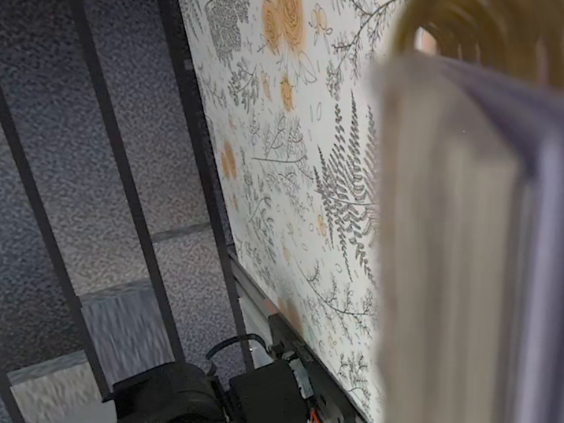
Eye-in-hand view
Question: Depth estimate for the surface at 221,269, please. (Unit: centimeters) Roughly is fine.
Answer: Approximately 78 centimeters

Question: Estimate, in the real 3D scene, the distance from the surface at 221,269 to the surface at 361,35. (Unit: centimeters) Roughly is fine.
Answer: Approximately 57 centimeters

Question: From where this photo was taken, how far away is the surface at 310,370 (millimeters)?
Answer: Approximately 453 millimeters

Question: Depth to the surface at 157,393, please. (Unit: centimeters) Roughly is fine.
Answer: Approximately 44 centimeters

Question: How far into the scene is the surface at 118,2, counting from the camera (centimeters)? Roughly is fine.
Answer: Approximately 68 centimeters

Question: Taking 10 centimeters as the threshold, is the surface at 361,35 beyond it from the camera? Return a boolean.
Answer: True

